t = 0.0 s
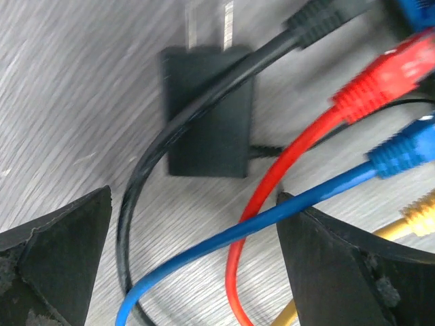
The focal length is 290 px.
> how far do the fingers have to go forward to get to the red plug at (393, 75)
Around 0.5 centimetres.
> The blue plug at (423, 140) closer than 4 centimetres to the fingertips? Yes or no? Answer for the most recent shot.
No.
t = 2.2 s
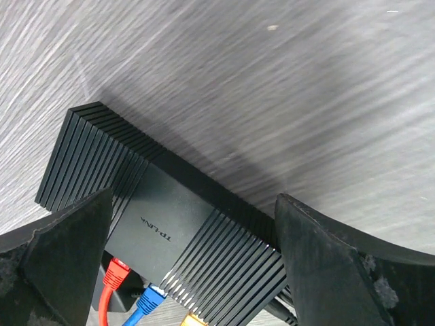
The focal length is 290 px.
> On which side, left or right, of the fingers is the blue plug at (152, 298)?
Left.
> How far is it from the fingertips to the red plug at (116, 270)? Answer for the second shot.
Around 7.0 centimetres.
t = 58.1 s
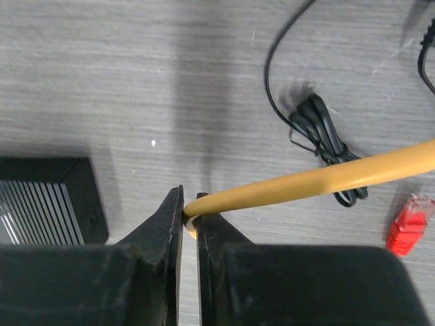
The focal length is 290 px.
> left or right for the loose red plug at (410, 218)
Right.
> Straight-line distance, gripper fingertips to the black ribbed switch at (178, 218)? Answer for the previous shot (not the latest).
Around 1.2 centimetres.
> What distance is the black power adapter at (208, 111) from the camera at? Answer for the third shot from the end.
Around 12.1 centimetres.
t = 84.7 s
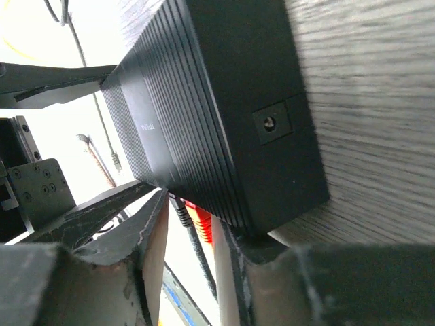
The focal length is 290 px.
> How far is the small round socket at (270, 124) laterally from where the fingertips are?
2.2 centimetres to the right.
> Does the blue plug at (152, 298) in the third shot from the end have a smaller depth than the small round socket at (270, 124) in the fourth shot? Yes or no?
No.
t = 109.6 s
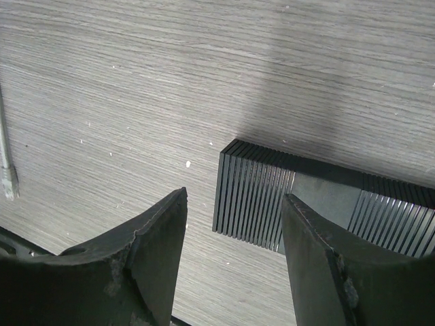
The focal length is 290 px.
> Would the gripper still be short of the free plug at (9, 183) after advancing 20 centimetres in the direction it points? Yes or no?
No.
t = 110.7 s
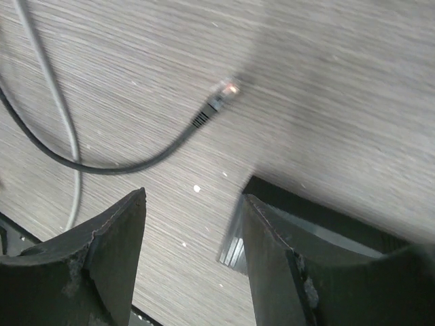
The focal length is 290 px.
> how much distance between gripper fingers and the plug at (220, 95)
Around 8.3 centimetres.
